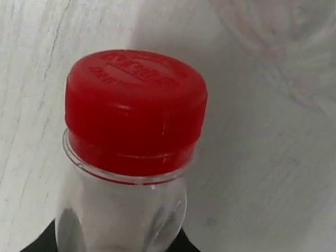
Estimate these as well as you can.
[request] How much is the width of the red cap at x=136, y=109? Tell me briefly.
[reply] The red cap at x=136, y=109 has a width of 3.6 centimeters.
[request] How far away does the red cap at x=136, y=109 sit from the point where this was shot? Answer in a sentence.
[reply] From the viewpoint of this photo, the red cap at x=136, y=109 is 9.2 centimeters away.
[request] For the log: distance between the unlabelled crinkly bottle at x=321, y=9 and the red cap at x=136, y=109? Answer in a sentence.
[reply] distance from the unlabelled crinkly bottle at x=321, y=9 to the red cap at x=136, y=109 is roughly 6.2 centimeters
